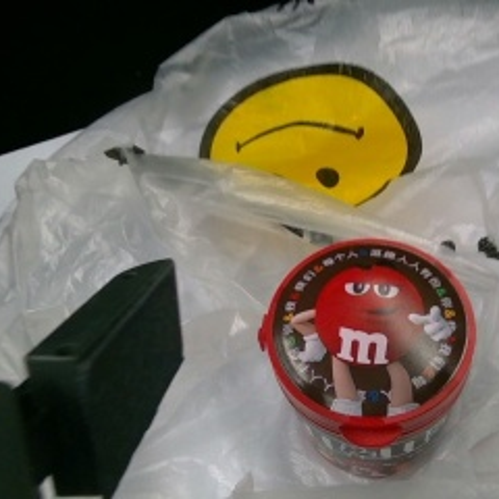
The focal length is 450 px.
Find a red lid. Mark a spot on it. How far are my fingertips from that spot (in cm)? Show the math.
Where the fingertips would meet: at (353, 275), depth ≈ 11.2 cm
Red lid: at (369, 331), depth ≈ 13.4 cm
Ahead = object depth - fingertip depth = 13.4 - 11.2 = 2.2 cm
Right of the fingertips ≈ 0.6 cm
Down from the fingertips ≈ 1.8 cm
Straight-line distance = √(ahead² + right² + down²) = √(2.2² + 0.6² + 1.8²) = 2.9 cm
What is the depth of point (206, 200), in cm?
19.0
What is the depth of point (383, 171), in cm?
20.6
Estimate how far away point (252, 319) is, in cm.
21.0
